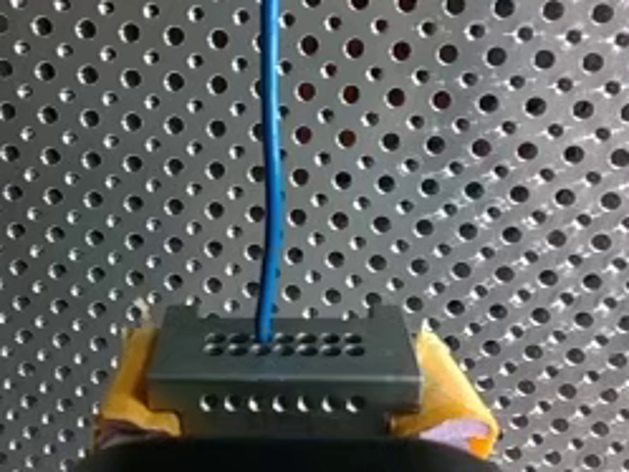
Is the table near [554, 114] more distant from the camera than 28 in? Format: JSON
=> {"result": false}
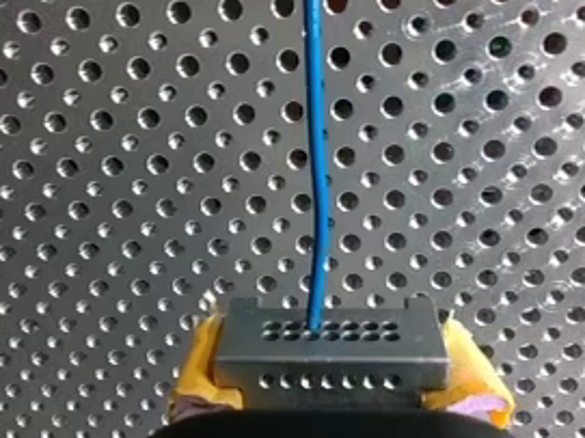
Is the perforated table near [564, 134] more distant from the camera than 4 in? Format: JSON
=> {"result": true}
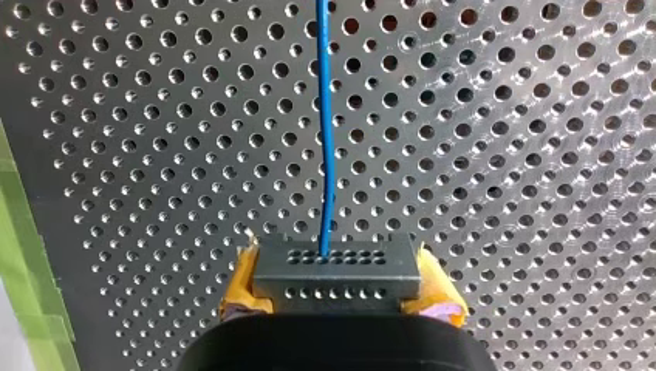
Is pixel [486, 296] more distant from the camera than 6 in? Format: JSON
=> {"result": true}
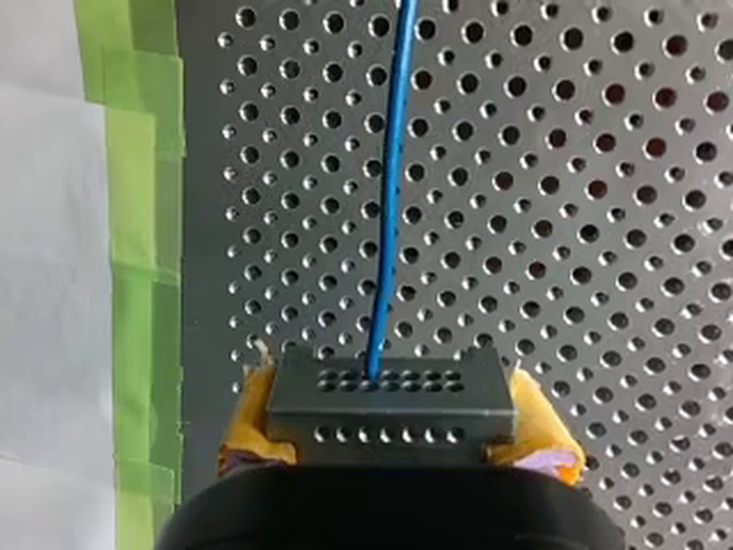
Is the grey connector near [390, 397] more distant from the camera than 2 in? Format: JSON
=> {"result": true}
